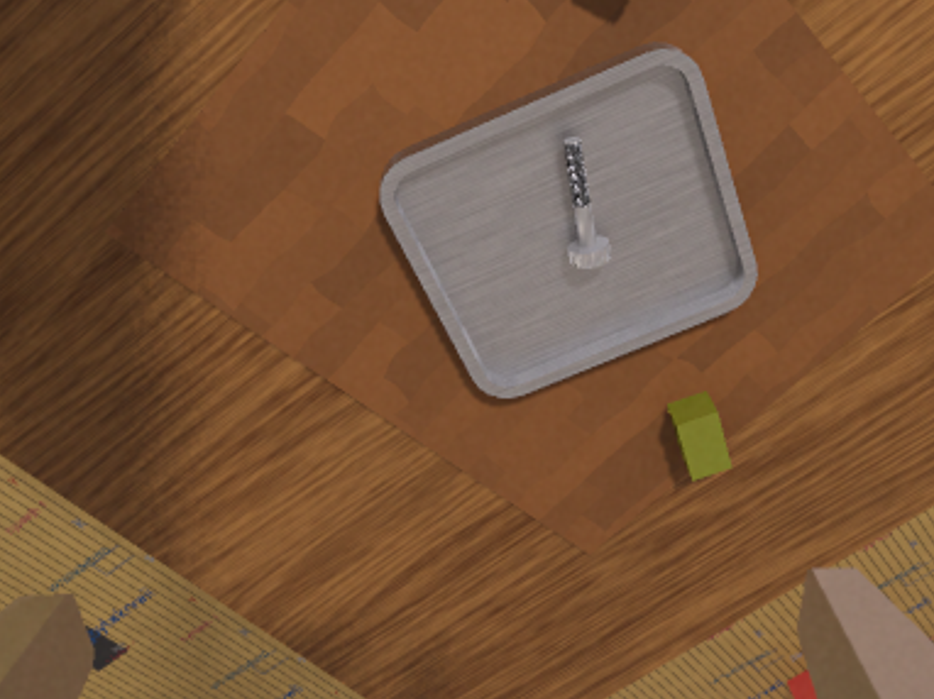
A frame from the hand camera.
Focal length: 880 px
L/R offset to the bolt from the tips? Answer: Around 42 mm right.
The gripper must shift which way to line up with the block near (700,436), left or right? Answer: right
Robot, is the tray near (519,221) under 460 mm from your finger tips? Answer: Yep
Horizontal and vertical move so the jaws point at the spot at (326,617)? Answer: That's 108 mm left and 306 mm down.
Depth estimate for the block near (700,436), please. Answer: Depth: 464 mm.
